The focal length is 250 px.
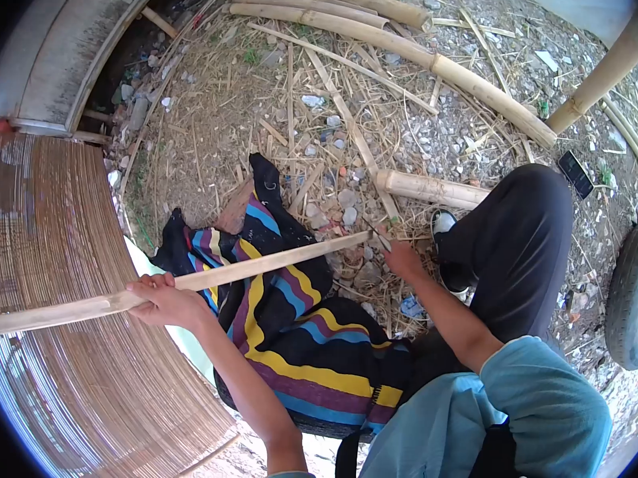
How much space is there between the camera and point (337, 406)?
0.358 metres

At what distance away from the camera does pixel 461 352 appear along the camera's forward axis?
11.99 inches

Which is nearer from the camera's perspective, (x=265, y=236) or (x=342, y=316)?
(x=342, y=316)

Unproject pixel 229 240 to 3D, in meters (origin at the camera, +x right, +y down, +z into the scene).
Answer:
(-0.338, 0.007, 0.883)

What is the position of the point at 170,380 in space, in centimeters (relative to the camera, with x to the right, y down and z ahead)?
(-78.2, 73.8, 94.3)

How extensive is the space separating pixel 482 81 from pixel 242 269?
2.690 feet

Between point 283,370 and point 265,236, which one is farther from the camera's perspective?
point 265,236

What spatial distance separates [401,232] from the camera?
0.707 metres

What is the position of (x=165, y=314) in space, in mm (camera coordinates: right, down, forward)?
(-198, 97, 259)

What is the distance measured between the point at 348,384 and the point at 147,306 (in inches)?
13.71

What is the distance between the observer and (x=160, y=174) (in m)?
1.060

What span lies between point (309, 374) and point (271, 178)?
0.610m

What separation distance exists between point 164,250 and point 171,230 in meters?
0.101

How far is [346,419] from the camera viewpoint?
14.08 inches

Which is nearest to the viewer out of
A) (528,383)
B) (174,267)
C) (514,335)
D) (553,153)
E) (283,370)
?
(528,383)

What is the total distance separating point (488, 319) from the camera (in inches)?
11.70

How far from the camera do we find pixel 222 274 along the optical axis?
14.66 inches

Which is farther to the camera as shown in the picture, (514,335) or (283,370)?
(283,370)

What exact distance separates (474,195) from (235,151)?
864 millimetres

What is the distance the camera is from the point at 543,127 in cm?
44.1

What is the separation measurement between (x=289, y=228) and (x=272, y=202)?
0.100m

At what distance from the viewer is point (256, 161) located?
32.96 inches

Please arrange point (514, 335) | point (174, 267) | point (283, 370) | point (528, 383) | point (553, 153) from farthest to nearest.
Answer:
point (174, 267), point (553, 153), point (283, 370), point (514, 335), point (528, 383)
